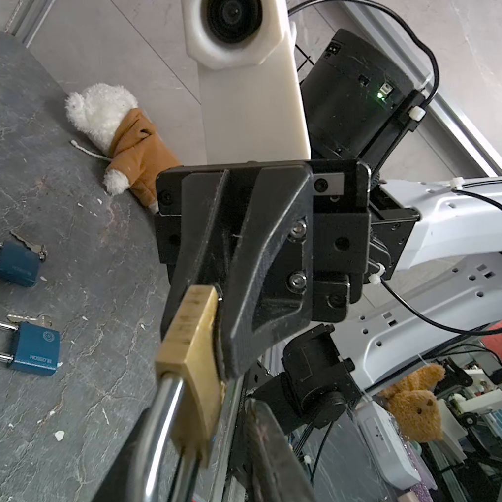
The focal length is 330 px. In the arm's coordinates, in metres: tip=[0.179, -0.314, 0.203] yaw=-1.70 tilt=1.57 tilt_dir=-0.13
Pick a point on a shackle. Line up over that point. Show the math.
Shackle: pixel (149, 447)
Spot straight below the gripper: below the image
Error right in the image: about -0.025 m
Error up in the image: about -0.022 m, after correcting for the viewing angle (in raw pixels, the point is above the landing spot)
Image right, in the arm's axes = (cos(yaw), sin(yaw)) = (cos(-1.70), sin(-1.70)) = (-0.129, -0.992)
Image up, in the arm's axes = (-sin(yaw), cos(yaw)) = (0.992, -0.129)
Move = error right * image right + error up * image up = -0.025 * (-0.129, -0.992) + (-0.022) * (0.992, -0.129) = (-0.019, 0.028) m
New position = tip + move = (0.179, -0.314) + (-0.019, 0.028) = (0.160, -0.286) m
Distance to move = sqrt((-0.019)^2 + 0.028^2) = 0.034 m
Lined up already (within 0.02 m)? 0.034 >= 0.02, so no
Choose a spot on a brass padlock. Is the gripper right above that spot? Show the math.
Brass padlock: pixel (190, 365)
Spot straight below the gripper: below the image
Error right in the image: about -0.022 m
Error up in the image: about -0.007 m, after correcting for the viewing angle (in raw pixels, the point is above the landing spot)
Image right, in the arm's axes = (cos(yaw), sin(yaw)) = (cos(-1.70), sin(-1.70)) = (-0.129, -0.992)
Image up, in the arm's axes = (-sin(yaw), cos(yaw)) = (0.992, -0.129)
Move = error right * image right + error up * image up = -0.022 * (-0.129, -0.992) + (-0.007) * (0.992, -0.129) = (-0.004, 0.023) m
New position = tip + move = (0.179, -0.314) + (-0.004, 0.023) = (0.175, -0.291) m
Distance to move = sqrt((-0.004)^2 + 0.023^2) = 0.023 m
Lined up (within 0.02 m)? 0.023 >= 0.02, so no
